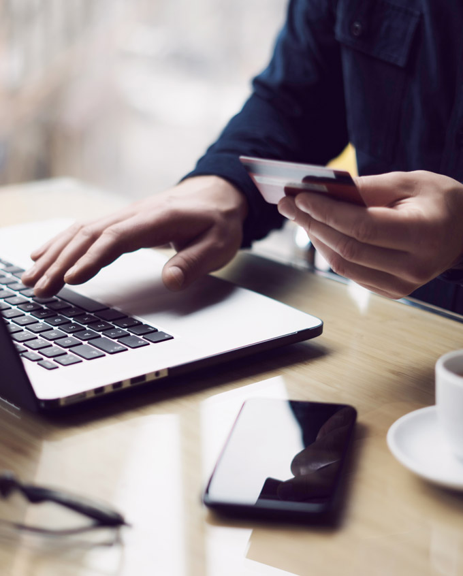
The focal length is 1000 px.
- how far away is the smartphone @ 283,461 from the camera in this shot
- 58.3 centimeters
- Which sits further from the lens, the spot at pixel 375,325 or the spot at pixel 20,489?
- The spot at pixel 375,325
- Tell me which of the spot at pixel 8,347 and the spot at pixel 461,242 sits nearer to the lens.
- The spot at pixel 8,347
